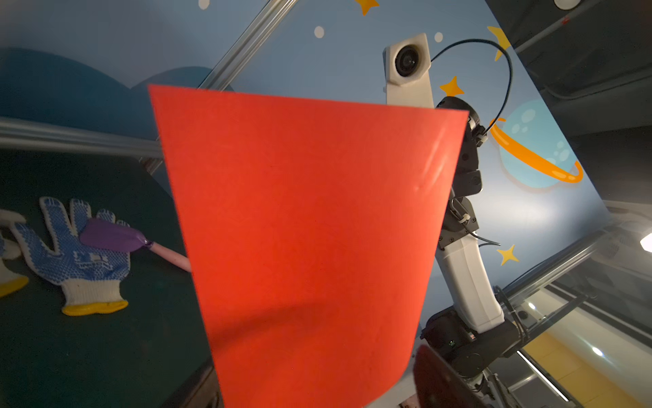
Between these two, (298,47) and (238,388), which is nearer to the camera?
(238,388)

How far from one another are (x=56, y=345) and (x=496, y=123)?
3.155 ft

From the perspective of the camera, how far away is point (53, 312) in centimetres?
30.0

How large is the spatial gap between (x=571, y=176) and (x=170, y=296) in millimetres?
1064

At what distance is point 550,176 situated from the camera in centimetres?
65.7

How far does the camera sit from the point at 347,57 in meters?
0.613

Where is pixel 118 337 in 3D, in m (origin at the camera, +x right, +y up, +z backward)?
(-0.304, -0.162, -0.337)

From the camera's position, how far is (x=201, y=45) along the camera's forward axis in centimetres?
50.0

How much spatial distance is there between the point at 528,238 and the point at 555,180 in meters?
0.171

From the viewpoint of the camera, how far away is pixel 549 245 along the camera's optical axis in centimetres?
70.7

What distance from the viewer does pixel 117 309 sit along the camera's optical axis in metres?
0.355

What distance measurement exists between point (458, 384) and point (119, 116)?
2.265 feet

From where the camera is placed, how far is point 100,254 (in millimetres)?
379

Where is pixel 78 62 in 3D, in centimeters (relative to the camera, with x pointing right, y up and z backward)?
(-41.4, 25.0, -38.8)

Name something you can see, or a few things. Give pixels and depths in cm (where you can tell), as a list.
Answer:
- paper [307,230]
- purple-and-pink toy hammer [112,234]: 40.5 cm

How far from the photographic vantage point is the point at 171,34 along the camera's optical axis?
1.452ft

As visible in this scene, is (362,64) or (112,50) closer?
(112,50)

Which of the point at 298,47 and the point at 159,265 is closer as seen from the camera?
the point at 159,265
